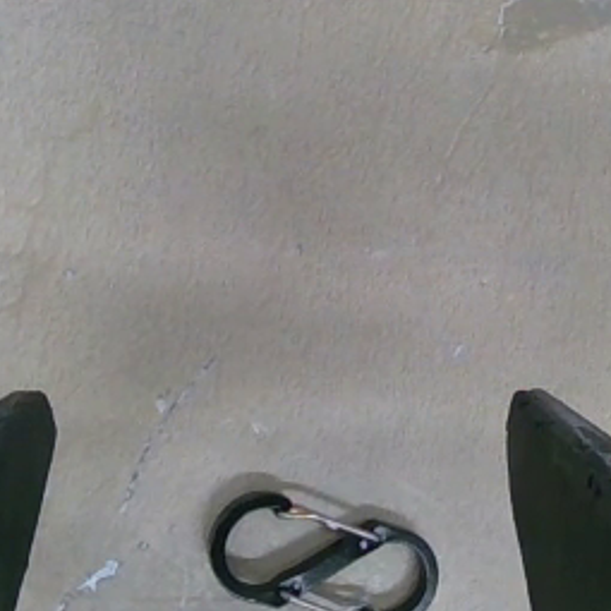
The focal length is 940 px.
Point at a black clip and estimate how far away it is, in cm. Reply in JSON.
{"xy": [360, 540], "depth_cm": 19.6}
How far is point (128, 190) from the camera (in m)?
0.182
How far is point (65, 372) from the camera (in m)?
0.182
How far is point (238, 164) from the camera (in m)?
0.187
